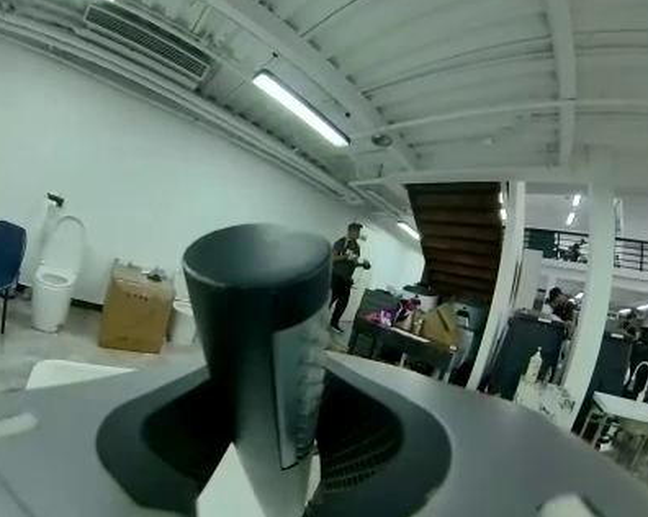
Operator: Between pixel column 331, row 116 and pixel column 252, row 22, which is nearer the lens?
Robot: pixel column 252, row 22
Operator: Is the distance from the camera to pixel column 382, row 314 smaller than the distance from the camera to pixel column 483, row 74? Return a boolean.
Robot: false
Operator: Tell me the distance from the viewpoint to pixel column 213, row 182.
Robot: ~9.4 feet
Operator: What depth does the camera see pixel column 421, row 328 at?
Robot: ~8.7 feet
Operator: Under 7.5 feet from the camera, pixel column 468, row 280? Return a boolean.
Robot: false
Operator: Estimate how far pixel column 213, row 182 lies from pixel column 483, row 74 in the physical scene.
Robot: ~10.0 feet
